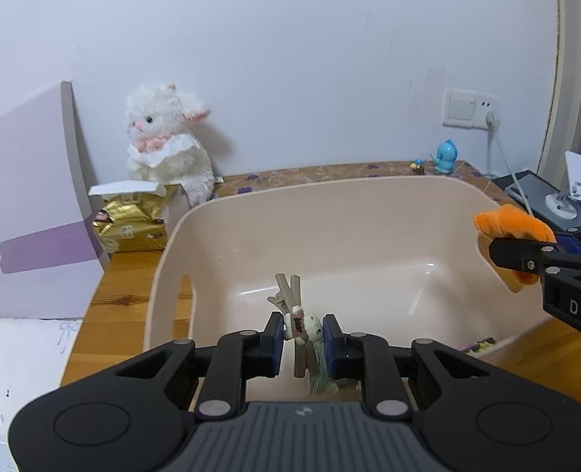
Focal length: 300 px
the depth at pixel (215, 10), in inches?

16.5

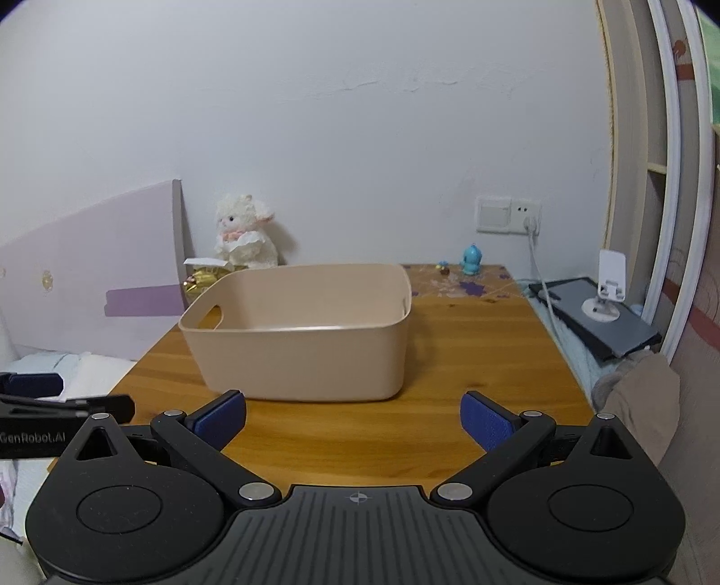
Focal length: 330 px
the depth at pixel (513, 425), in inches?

3.6

